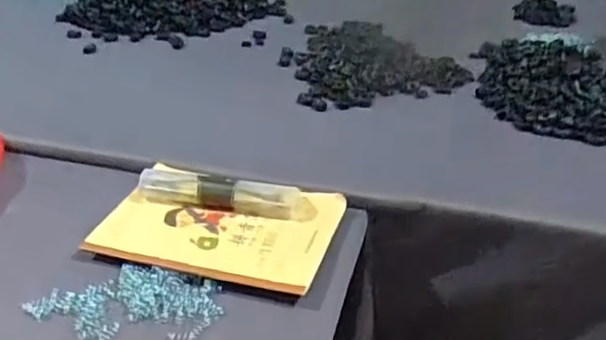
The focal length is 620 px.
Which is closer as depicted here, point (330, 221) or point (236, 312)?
point (236, 312)

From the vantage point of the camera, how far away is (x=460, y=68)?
2.912 feet

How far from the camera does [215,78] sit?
1.105m

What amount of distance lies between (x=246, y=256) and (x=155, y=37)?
58.7 cm

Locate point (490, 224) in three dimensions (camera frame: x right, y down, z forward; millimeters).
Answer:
(185, 54, 611)

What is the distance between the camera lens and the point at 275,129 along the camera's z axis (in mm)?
1250

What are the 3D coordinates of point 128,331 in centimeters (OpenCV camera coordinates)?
(-13.7, 12.7, 48.5)

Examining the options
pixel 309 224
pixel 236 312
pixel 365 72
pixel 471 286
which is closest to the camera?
pixel 236 312

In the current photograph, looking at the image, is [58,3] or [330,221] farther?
[58,3]

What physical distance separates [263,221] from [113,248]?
0.452ft

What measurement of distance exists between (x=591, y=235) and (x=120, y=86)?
0.878 metres

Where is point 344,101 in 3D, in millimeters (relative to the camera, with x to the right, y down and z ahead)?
(54, -89, 800)

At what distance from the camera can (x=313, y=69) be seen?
87.8cm

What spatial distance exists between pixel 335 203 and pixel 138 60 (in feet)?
2.000

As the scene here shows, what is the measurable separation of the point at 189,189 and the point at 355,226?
16.7cm

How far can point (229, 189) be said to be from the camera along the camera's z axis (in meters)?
0.602

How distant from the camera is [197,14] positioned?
1054 mm

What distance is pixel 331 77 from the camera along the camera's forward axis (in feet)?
2.787

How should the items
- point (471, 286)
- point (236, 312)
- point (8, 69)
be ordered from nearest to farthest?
point (236, 312)
point (471, 286)
point (8, 69)

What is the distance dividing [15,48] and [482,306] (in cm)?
97.5

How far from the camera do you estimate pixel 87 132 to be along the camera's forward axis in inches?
51.44

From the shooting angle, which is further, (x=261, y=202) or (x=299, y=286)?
(x=261, y=202)

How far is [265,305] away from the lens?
0.502 metres
